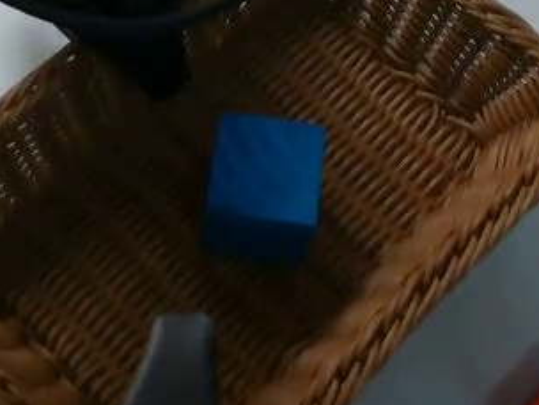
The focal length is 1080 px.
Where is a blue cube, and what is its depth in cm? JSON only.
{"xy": [266, 173], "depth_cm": 48.3}
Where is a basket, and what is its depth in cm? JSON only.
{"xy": [38, 240], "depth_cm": 52.2}
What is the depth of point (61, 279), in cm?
51.3
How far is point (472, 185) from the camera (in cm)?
52.8
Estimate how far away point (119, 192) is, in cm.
53.5
